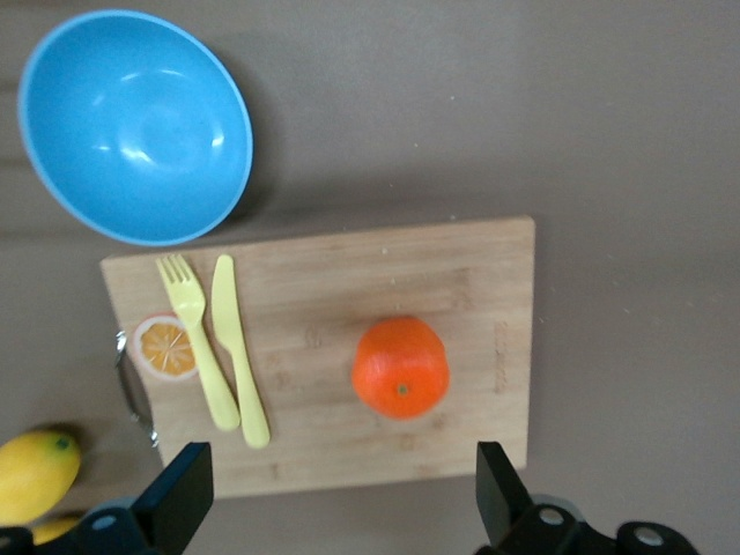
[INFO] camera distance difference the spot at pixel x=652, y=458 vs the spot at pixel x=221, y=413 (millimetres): 61
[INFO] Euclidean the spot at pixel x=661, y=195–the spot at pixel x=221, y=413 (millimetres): 396
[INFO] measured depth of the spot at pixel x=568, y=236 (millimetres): 356
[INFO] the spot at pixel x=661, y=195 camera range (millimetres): 348
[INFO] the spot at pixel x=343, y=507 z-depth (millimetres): 438
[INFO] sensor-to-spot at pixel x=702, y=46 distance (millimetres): 314
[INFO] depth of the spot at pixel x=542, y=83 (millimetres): 317
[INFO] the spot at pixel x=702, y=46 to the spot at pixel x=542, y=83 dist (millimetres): 114
